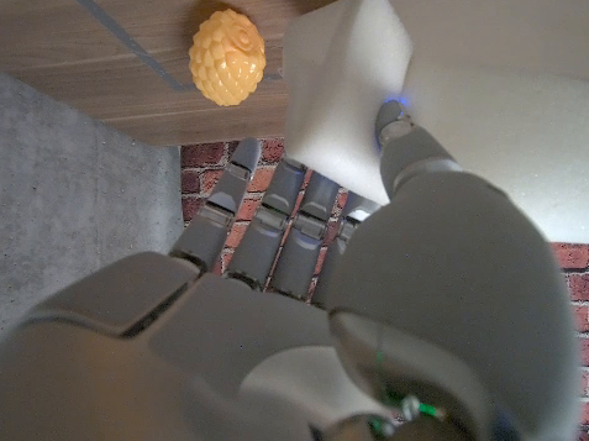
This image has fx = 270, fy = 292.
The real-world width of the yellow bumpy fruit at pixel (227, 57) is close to 9.4 centimetres.
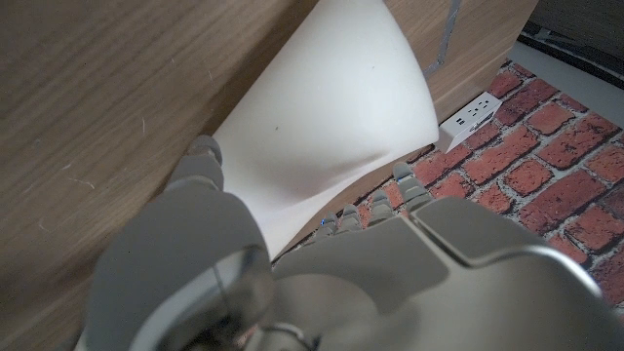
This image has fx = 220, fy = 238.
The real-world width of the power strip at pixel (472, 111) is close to 5.8 centimetres.
